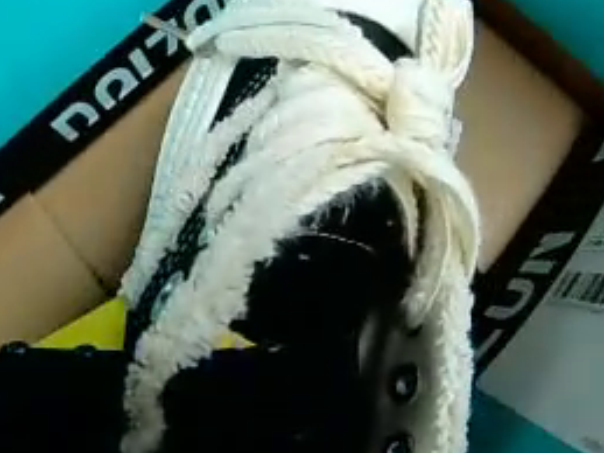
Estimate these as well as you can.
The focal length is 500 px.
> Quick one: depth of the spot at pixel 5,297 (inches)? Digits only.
8.4
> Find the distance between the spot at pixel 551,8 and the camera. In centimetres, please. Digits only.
19.6
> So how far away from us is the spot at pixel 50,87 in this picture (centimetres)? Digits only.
16.2
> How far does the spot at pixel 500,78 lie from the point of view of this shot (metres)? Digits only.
0.236
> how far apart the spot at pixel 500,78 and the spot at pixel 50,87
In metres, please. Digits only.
0.215
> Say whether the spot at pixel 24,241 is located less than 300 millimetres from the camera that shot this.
Yes
